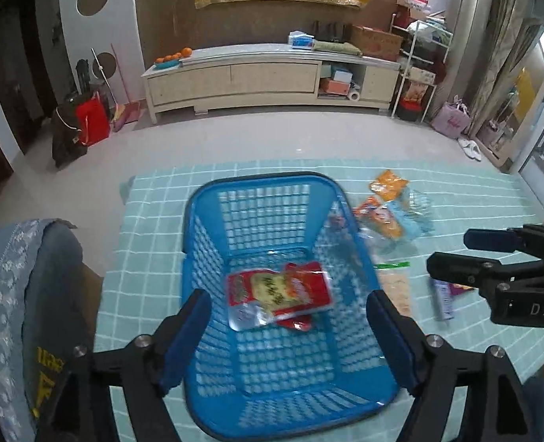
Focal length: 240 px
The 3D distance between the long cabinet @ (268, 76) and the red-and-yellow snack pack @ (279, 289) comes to 1.44 metres.
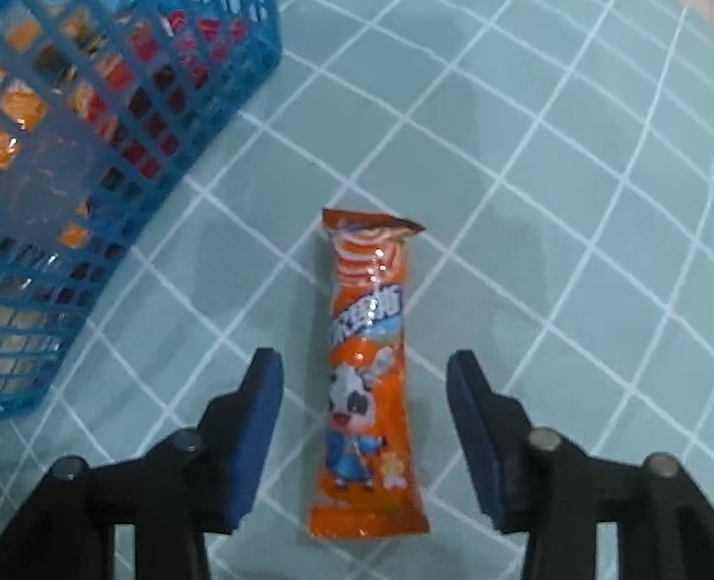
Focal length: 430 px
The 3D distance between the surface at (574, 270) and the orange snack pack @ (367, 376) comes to 0.09 metres.
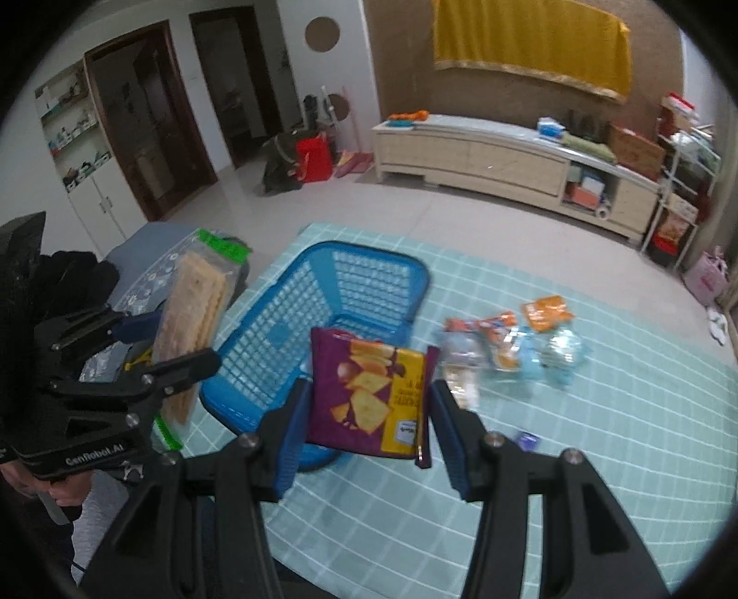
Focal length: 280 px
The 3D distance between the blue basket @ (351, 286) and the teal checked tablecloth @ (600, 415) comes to 0.41 metres.
